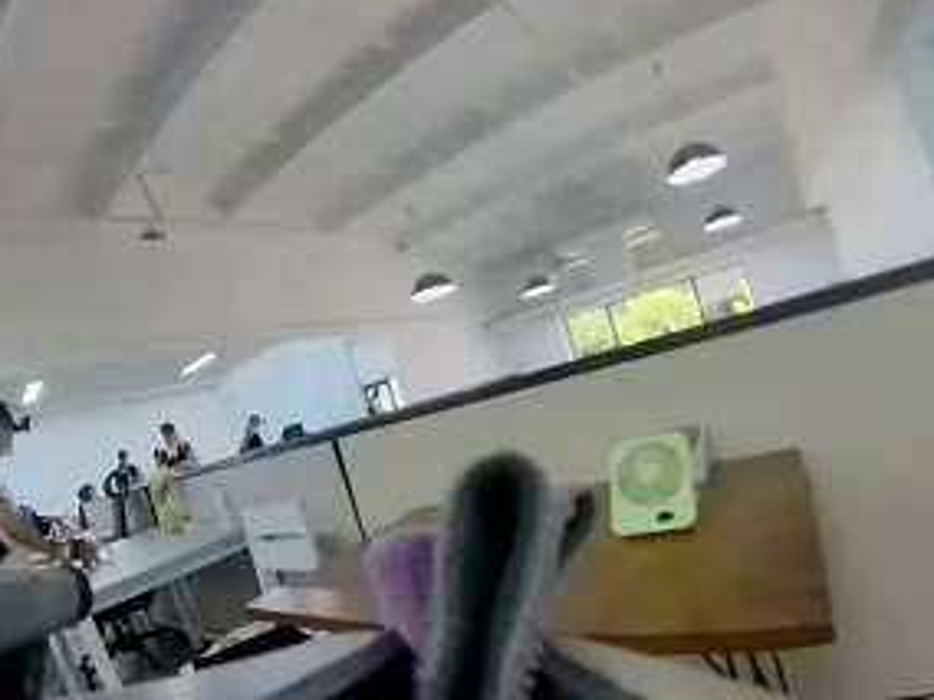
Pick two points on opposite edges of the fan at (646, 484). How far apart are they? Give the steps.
Actual size: about 14.0 cm
Endpoints: (610, 484), (698, 484)
Size in the image = 698 - 610 = 88 px
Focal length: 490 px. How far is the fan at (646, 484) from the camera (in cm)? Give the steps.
Distance = focal length * actual size / size in the image = 490 * 14.0 / 88 = 78.0 cm
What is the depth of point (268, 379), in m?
5.746
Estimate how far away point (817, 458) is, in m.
0.846
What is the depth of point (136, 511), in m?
2.574
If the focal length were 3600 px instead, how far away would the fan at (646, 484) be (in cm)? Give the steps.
Distance = focal length * actual size / size in the image = 3600 * 14.0 / 88 = 572.7 cm
